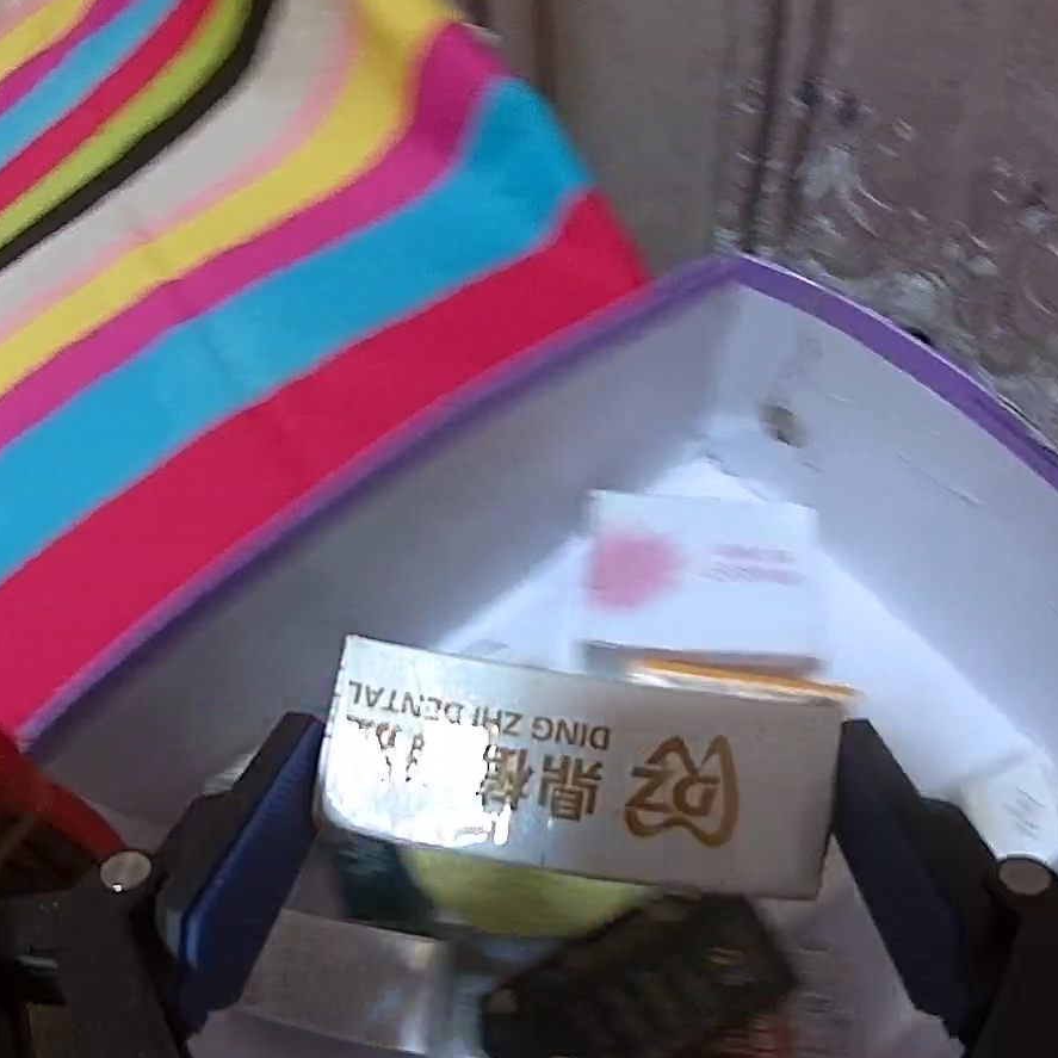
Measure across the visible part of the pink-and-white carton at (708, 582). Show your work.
True span ≈ 9.2 cm
Edges: (580, 575), (823, 589)
Span in the image = √((823 - 580)² + (589 - 575)²) = 243 px
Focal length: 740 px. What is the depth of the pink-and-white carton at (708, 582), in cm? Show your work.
Distance from the camera = focal length · true span / span in the image = 740 · 9.2 / 243 = 28.0 cm
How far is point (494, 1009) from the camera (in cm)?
16.1
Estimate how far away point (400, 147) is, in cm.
29.8
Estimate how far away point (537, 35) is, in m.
0.585
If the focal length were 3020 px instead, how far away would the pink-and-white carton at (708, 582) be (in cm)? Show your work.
Distance from the camera = focal length · true span / span in the image = 3020 · 9.2 / 243 = 114.3 cm
